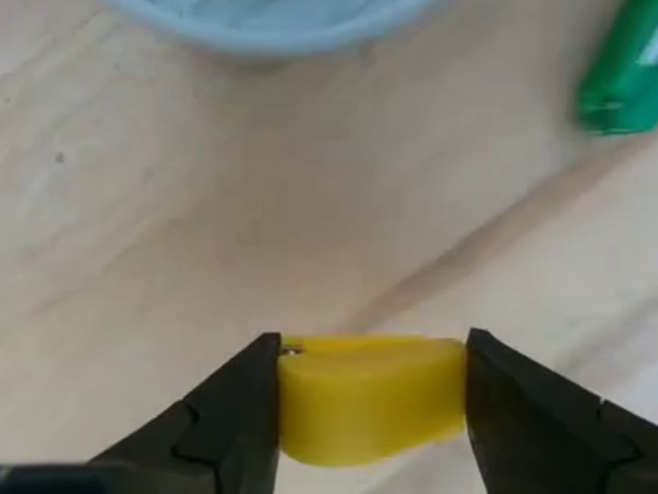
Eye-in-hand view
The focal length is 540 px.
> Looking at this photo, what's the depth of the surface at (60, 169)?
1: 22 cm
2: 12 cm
2
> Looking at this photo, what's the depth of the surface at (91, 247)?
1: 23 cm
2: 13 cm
2
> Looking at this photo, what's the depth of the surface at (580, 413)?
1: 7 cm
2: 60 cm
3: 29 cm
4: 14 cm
1
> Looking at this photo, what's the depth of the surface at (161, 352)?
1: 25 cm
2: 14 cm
2
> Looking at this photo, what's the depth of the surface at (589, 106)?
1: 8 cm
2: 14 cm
2
